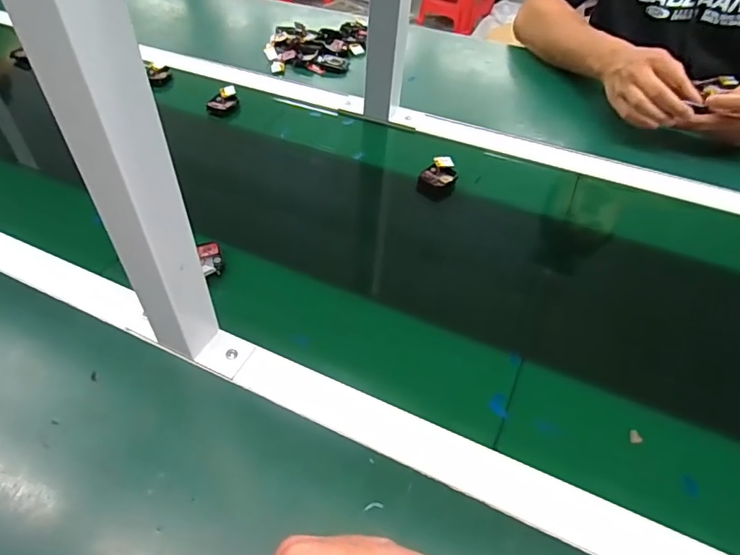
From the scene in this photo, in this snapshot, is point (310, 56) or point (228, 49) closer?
point (310, 56)

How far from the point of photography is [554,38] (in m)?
0.790

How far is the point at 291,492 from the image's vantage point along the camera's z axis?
580 millimetres

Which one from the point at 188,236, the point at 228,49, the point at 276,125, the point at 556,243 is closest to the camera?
the point at 188,236

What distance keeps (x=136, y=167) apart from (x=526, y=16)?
77.6 cm

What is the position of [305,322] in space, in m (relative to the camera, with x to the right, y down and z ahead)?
(-0.066, 0.045, 0.488)

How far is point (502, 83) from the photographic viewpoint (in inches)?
31.84

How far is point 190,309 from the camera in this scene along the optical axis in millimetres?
381

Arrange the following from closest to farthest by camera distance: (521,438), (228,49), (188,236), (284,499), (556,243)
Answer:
1. (188,236)
2. (521,438)
3. (284,499)
4. (556,243)
5. (228,49)

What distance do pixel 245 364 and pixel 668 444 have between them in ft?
1.118

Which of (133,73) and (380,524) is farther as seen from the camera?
(380,524)

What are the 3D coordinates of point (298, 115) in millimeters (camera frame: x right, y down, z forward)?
(-104, -229, 701)

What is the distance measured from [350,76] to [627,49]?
379 mm

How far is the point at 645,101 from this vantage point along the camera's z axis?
640 mm

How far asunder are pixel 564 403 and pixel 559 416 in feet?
0.045

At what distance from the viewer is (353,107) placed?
0.712 meters

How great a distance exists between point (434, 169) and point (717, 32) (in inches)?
24.55

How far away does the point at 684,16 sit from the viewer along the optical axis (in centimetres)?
87.7

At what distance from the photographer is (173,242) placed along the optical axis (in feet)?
1.100

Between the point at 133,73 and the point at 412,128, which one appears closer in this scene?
the point at 133,73

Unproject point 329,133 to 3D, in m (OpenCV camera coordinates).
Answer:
(-0.059, -0.202, 0.694)

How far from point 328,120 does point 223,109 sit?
0.152 m

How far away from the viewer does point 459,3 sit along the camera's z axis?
2.563 m
